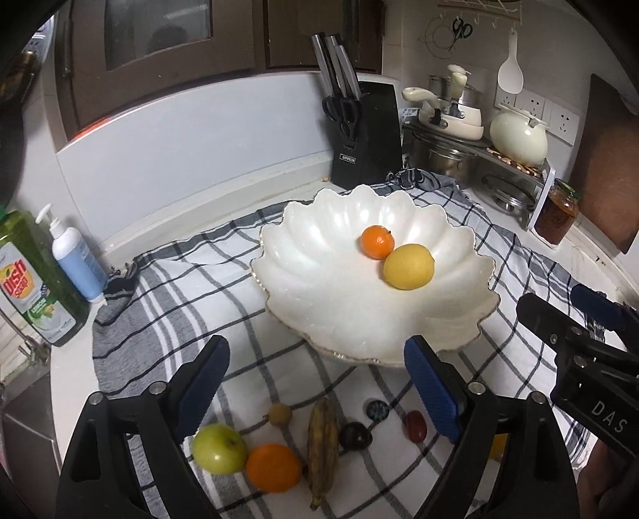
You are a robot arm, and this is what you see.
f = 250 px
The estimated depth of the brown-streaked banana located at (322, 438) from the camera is 6.5 inches.
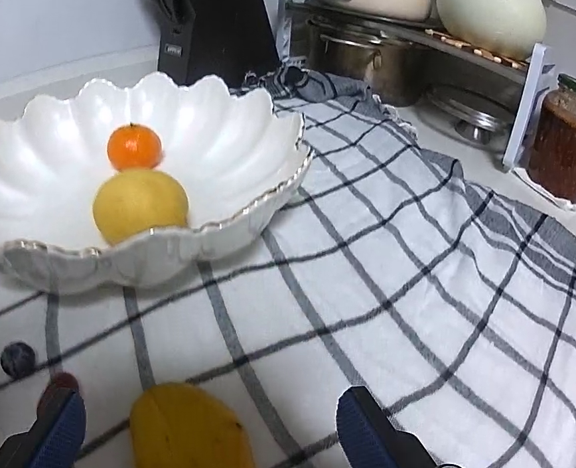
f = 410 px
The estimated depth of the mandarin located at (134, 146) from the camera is 12.7 inches.
